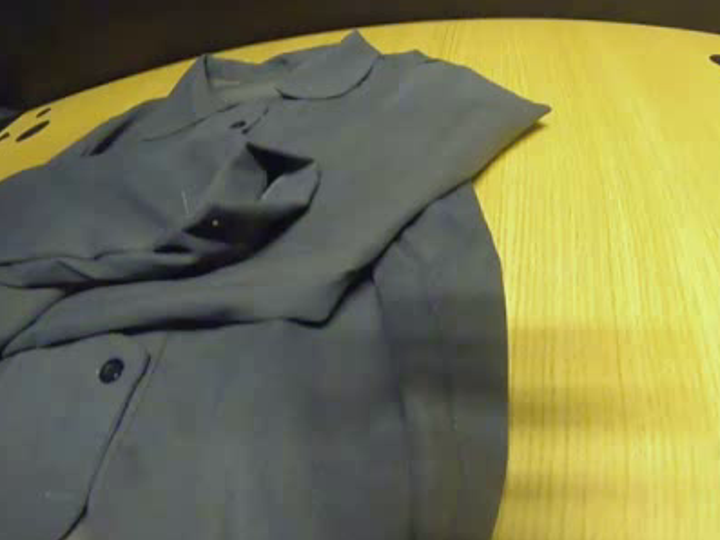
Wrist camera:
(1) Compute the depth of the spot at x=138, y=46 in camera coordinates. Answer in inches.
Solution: approximately 27.7 inches
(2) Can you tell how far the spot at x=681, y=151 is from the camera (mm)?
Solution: approximately 351 millimetres
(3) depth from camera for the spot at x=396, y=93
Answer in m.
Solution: approximately 0.439 metres
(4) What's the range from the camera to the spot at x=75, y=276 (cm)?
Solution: approximately 30.7 centimetres
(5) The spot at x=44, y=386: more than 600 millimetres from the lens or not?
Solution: no
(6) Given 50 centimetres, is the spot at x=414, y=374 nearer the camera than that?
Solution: yes
